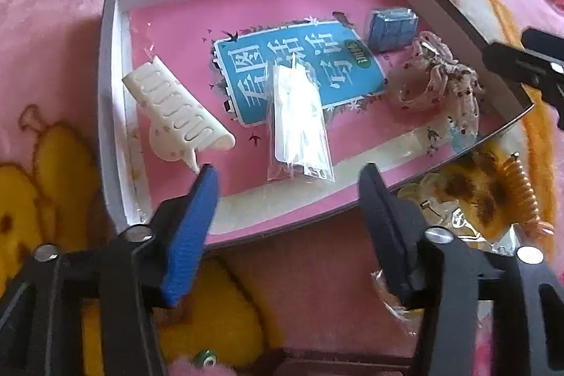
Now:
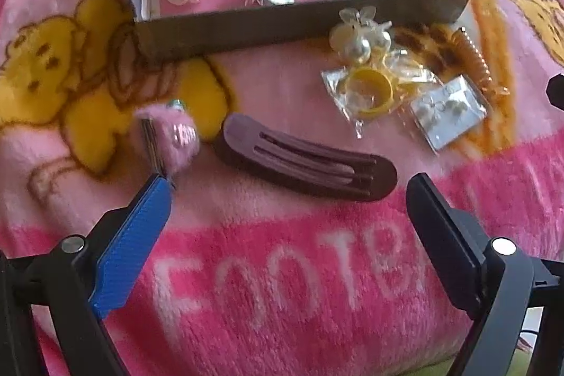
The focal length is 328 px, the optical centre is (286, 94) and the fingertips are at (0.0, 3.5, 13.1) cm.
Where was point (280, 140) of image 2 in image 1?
[330, 369]
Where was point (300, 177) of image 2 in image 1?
out of view
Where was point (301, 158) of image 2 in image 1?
out of view
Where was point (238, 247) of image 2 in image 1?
out of view
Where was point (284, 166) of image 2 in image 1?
out of view
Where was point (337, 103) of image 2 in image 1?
[387, 307]
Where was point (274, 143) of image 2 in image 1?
[323, 373]
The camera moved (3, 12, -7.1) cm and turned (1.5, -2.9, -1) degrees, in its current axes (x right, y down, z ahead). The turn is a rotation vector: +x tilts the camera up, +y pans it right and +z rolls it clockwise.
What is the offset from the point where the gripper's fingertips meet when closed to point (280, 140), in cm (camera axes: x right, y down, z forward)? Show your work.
In image 1: (330, 369)
Lens distortion: too large to triangulate
Depth: about 18.9 cm
Right of the camera = (x - centre x) * depth / focal length = (280 - 286) * 18.9 / 328 = -0.3 cm
Down from the camera = (y - centre y) * depth / focal length = (140 - 94) * 18.9 / 328 = 2.7 cm
From the fingertips = (right, down, depth) - fingertips = (-0.3, 2.7, 18.9) - (0.0, 3.5, 13.1) = (-0.3, -0.8, 5.8) cm
Would the fingertips close on that exact spot? no
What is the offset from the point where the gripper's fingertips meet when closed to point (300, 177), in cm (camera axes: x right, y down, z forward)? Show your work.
In image 1: out of view, so can't triangulate
Depth: about 18.2 cm
Right of the camera = (x - centre x) * depth / focal length = (300 - 286) * 18.2 / 328 = 0.8 cm
Down from the camera = (y - centre y) * depth / focal length = (177 - 94) * 18.2 / 328 = 4.6 cm
From the fingertips = (right, down, depth) - fingertips = (0.8, 4.6, 18.2) - (0.0, 3.5, 13.1) = (0.8, 1.1, 5.1) cm
Would the fingertips close on that exact spot? no
